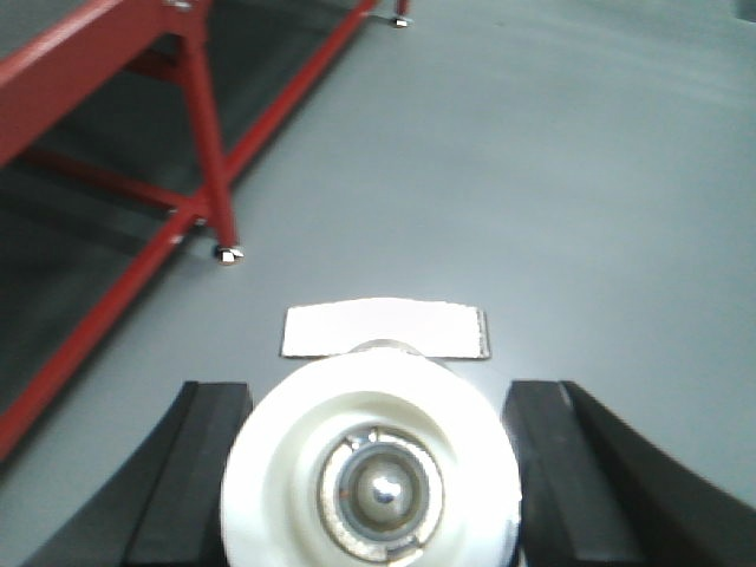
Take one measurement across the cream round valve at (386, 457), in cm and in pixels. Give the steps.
Real span ≈ 4.9 cm
Edges: (229, 457), (513, 457)
Span in the image = 513 - 229 = 284 px
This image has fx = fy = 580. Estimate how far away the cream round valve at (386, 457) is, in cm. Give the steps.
Distance from the camera = focal length × real span / span in the image = 580 × 4.9 / 284 = 10.0 cm
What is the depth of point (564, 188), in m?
1.791
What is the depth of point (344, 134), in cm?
179.6
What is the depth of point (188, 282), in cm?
145.0
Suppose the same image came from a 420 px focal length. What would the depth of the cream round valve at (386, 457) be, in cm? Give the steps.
Distance from the camera = focal length × real span / span in the image = 420 × 4.9 / 284 = 7.2 cm
